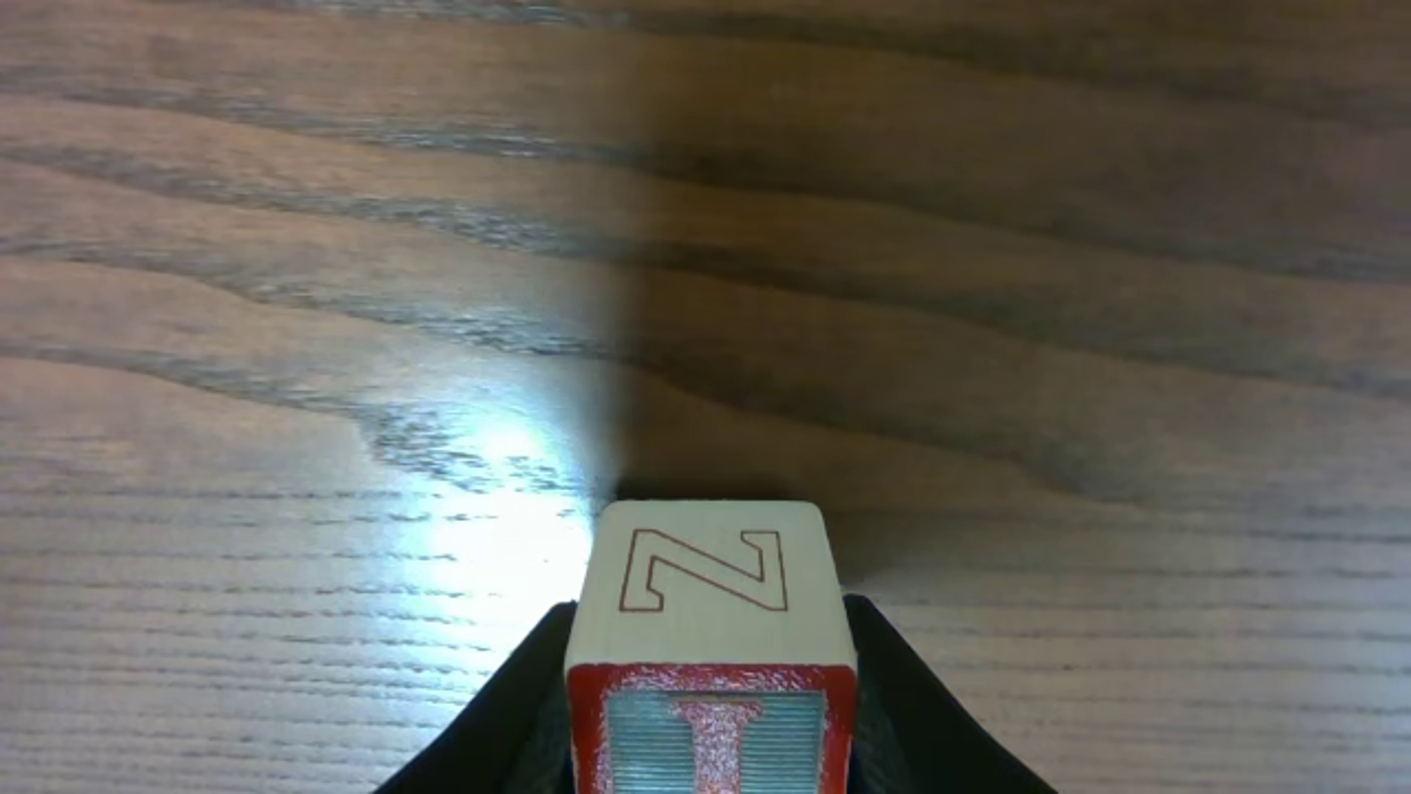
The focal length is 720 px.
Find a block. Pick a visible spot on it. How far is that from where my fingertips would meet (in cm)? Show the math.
Where the fingertips would meet: pixel (697, 657), depth ≈ 9.5 cm
Block: pixel (713, 658), depth ≈ 7.2 cm
Forward = object depth - fingertip depth = 7.2 - 9.5 = -2.3 cm
Right of the fingertips ≈ 0.2 cm
Down from the fingertips ≈ -0.8 cm
Distance = √(forward² + right² + down²) = √((-2.3)² + 0.2² + (-0.8)²) = 2.4 cm
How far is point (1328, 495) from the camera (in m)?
0.098
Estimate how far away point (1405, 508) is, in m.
0.098
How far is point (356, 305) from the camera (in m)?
0.095
